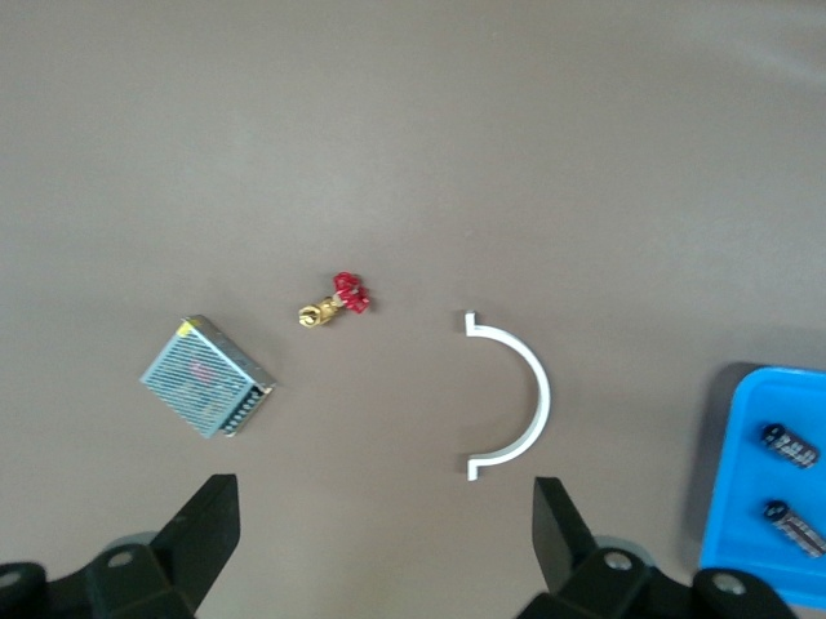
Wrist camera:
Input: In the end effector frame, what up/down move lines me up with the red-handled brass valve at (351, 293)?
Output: 5.2 centimetres up
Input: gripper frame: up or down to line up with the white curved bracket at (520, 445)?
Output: down
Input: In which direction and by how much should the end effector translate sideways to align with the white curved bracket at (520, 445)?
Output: 12.8 centimetres right
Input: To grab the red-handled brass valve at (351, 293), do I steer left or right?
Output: left
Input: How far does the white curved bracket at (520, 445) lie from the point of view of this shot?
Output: 57.1 centimetres
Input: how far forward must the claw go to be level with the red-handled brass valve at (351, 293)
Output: 39.6 centimetres
